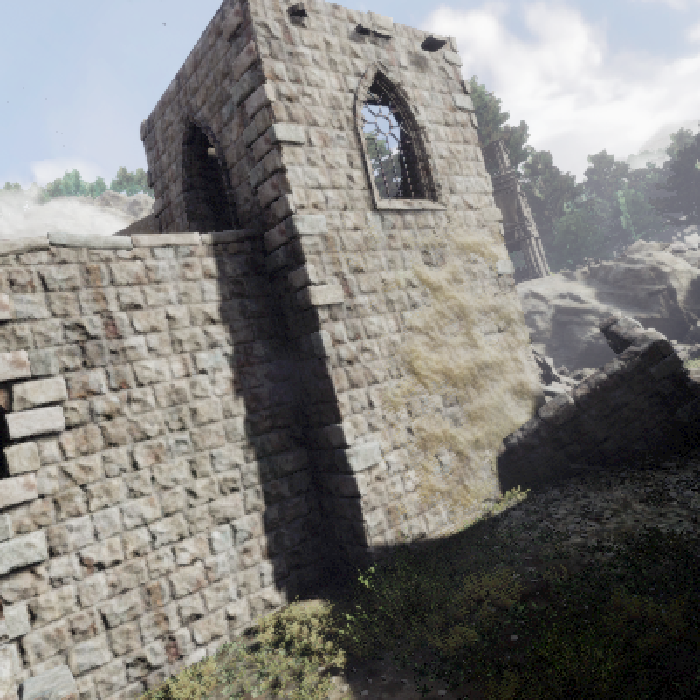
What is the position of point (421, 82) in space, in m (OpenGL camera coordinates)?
(1.65, 6.17, -12.56)

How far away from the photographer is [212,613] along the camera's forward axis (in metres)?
9.08

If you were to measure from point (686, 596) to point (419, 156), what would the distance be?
936 cm

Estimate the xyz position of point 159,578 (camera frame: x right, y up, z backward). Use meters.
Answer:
(-2.89, -3.45, -8.69)

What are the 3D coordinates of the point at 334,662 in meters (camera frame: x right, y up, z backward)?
(-0.22, -4.39, -8.13)

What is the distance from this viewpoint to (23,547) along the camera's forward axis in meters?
7.60

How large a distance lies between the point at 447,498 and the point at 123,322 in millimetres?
6665

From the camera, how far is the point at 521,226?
3545 cm

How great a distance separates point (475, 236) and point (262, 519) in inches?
302

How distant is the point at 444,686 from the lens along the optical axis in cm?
719

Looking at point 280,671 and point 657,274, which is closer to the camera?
point 280,671

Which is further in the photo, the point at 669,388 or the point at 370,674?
the point at 669,388

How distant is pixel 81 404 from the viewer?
27.5ft

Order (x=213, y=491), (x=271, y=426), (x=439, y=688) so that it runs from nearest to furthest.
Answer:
(x=439, y=688), (x=213, y=491), (x=271, y=426)

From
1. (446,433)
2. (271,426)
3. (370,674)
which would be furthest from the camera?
(446,433)

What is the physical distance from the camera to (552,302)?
1081 inches

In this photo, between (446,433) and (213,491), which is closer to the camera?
(213,491)

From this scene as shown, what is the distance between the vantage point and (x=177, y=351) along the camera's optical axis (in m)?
9.41

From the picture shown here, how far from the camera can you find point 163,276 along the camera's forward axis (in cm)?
947

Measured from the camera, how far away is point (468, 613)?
846cm

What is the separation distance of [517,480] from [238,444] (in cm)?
602

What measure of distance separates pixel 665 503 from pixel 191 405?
840 cm

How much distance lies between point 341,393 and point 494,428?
405 cm
